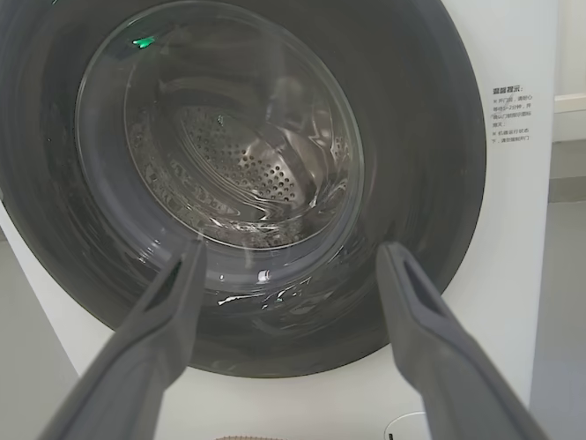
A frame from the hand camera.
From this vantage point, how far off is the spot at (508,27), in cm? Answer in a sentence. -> The estimated depth of the spot at (508,27) from the camera is 30.9 cm.
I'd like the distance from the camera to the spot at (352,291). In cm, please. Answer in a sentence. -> The z-distance from the camera to the spot at (352,291) is 42.2 cm.
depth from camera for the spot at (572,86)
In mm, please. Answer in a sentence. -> Relative to the camera, the spot at (572,86) sits at a depth of 1096 mm.
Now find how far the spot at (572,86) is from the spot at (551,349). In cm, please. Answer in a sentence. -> The vector from the spot at (551,349) to the spot at (572,86) has a length of 72.4 cm.
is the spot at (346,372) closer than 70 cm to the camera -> yep
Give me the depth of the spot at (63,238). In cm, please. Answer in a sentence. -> In this image, the depth of the spot at (63,238) is roughly 45.0 cm.
